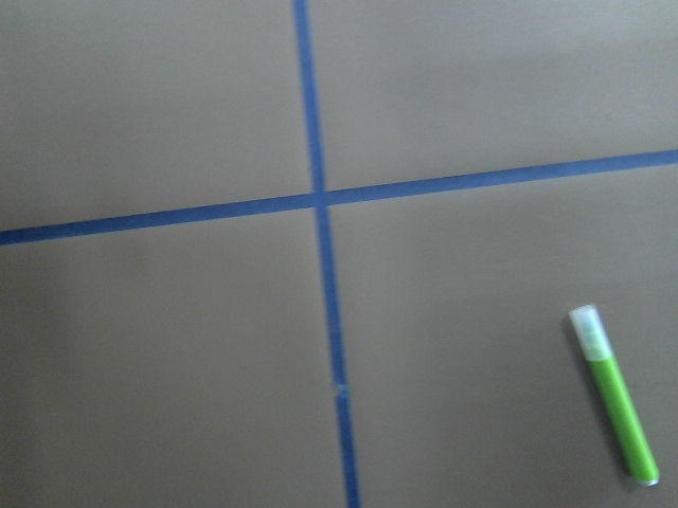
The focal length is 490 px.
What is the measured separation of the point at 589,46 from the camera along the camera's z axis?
0.344 m

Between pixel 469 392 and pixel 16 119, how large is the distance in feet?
1.230

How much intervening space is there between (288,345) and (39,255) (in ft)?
0.615

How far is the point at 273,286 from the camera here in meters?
0.349

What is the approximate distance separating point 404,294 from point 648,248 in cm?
17.6

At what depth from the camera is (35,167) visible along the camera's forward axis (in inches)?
13.66

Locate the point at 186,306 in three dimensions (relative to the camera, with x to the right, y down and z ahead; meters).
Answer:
(-0.108, 0.035, 0.349)

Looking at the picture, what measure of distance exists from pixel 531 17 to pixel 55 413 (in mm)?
438

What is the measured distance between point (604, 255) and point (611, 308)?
3.8 centimetres

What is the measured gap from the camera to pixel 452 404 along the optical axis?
0.351 m

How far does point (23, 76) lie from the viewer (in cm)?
34.5

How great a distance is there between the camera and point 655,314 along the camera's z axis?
13.73 inches

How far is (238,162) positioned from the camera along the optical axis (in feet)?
1.139

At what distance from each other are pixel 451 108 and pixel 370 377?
0.199m

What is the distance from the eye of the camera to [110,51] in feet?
1.132

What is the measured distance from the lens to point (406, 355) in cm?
35.0

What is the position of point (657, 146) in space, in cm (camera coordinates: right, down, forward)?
(22.4, -7.8, 34.6)

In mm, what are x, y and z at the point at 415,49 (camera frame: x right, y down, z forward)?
(53, -145, 344)
